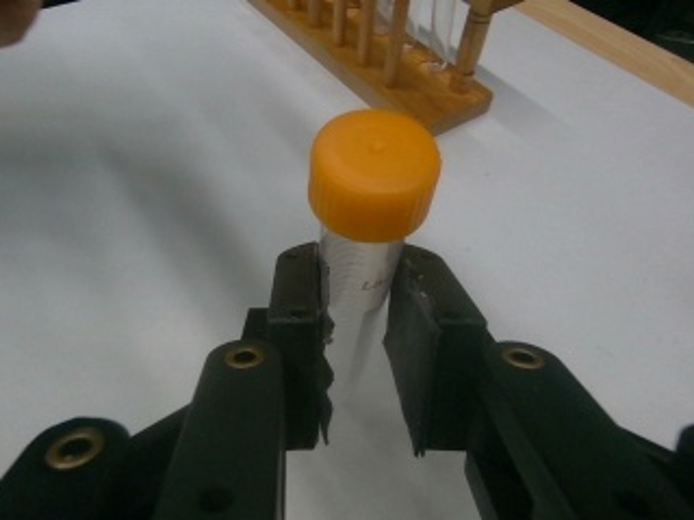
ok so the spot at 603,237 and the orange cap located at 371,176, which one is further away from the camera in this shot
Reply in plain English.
Of the spot at 603,237 and the orange cap located at 371,176, the one sitting further away is the spot at 603,237.
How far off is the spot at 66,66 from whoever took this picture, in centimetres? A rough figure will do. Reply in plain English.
Measured from the camera, the spot at 66,66 is 33 cm away.
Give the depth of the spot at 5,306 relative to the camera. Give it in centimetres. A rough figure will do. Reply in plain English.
Along the camera's viewing axis, the spot at 5,306 is 22 cm out.
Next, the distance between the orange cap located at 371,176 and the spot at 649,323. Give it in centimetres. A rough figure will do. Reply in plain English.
The Euclidean distance from the orange cap located at 371,176 to the spot at 649,323 measures 24 cm.
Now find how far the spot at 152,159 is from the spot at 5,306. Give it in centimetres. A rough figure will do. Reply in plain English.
A string stretched from the spot at 5,306 to the spot at 152,159 would measure 12 cm.
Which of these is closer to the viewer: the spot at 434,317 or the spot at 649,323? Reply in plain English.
Between the spot at 434,317 and the spot at 649,323, the one closer to the camera is the spot at 434,317.
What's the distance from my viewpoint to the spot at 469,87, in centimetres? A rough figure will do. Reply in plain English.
The camera sees the spot at 469,87 at a depth of 32 cm.
